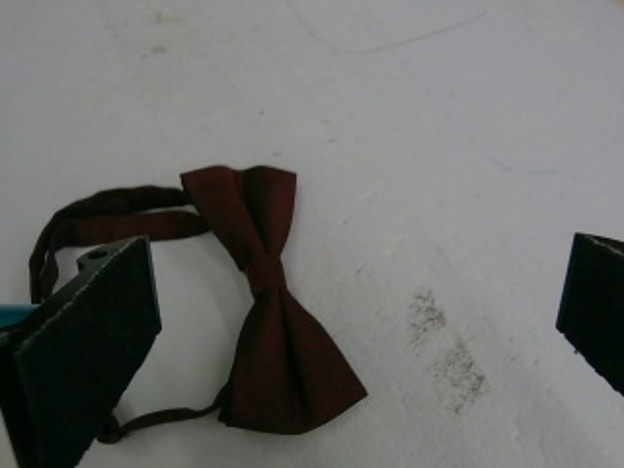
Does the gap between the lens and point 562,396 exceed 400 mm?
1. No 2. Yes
1. No
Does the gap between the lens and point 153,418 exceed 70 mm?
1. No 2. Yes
2. Yes
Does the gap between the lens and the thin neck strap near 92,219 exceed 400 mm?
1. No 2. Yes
1. No
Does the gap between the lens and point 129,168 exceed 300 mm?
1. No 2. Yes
1. No
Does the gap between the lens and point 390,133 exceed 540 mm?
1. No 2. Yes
1. No
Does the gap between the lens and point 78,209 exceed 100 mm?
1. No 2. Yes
2. Yes
